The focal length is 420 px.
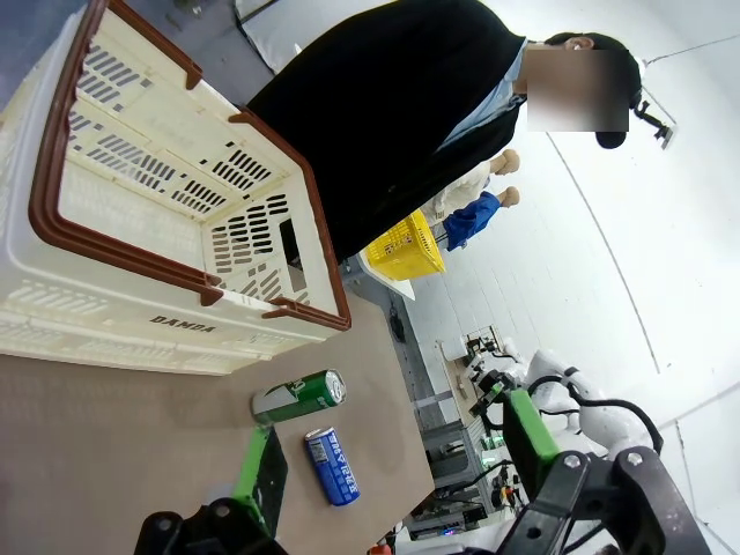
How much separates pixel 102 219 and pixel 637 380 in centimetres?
449.7

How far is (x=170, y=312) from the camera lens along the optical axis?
11.86 inches

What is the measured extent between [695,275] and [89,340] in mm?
4778

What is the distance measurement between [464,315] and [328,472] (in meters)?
4.11

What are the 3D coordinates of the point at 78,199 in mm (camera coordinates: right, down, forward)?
(-343, -99, 398)

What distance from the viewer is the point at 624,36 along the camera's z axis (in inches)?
148.15

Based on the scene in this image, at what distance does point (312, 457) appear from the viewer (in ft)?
2.18

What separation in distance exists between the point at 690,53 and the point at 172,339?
5.89 m

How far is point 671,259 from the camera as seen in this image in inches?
141.14

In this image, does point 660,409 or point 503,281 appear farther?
point 503,281

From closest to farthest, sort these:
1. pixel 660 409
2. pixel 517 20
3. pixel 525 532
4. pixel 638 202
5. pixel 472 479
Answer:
pixel 525 532, pixel 472 479, pixel 660 409, pixel 638 202, pixel 517 20

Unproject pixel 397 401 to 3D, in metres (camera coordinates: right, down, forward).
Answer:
(0.072, 0.329, 1.141)

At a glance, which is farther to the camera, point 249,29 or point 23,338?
point 249,29

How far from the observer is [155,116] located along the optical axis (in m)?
0.39

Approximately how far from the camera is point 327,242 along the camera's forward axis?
53.4 centimetres

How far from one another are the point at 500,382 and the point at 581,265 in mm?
3568

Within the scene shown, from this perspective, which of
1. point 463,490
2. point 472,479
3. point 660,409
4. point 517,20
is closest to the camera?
point 472,479

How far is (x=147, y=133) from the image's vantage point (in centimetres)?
41.1

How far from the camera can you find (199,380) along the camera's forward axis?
502 millimetres

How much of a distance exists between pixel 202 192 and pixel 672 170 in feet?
15.82

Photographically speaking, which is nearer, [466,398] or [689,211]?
[466,398]

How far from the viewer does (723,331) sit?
125.45 inches

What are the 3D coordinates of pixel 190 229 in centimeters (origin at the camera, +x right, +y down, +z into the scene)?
(-27.3, -8.2, 58.7)
